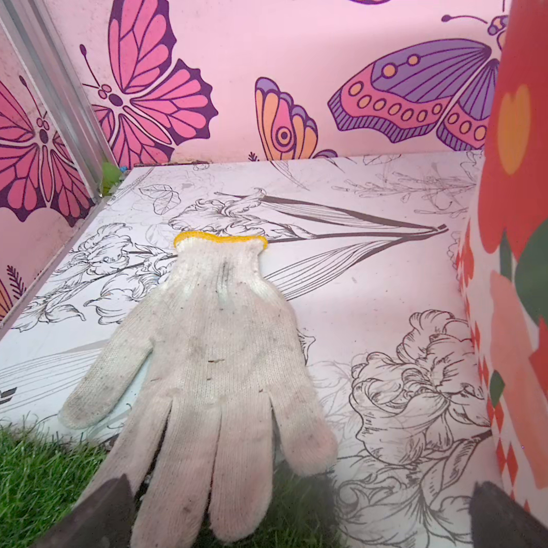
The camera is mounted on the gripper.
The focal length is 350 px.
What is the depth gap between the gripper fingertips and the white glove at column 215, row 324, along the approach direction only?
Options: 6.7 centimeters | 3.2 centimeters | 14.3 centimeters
14.3 centimeters
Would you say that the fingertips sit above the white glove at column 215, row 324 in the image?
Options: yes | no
no
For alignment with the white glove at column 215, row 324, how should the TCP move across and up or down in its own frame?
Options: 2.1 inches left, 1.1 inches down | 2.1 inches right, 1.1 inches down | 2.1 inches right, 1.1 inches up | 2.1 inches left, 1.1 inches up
2.1 inches left, 1.1 inches down
